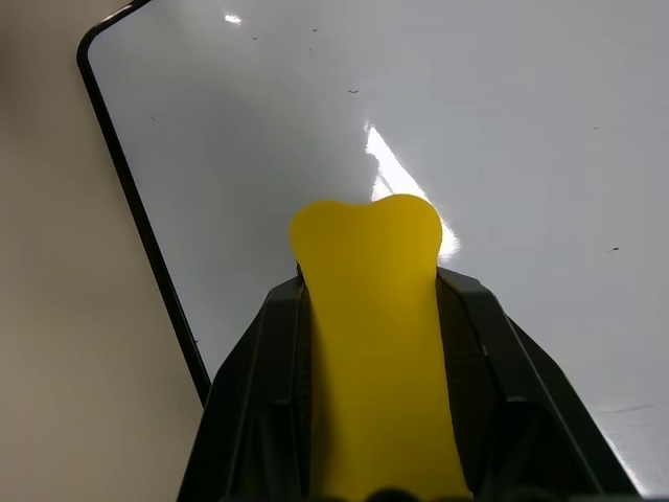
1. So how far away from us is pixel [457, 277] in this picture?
approx. 3.5 inches
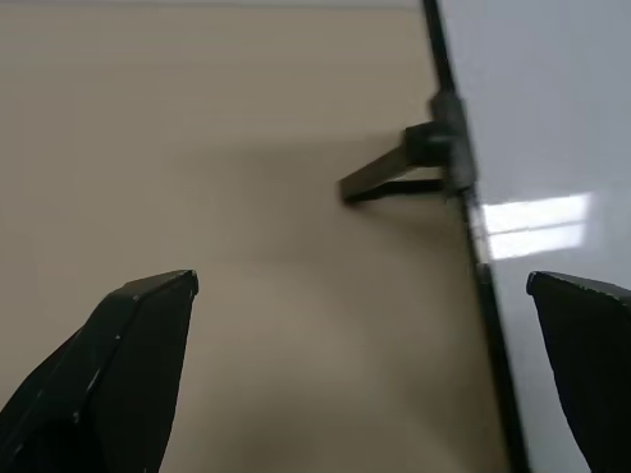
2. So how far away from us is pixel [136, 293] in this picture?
approx. 3.1 inches
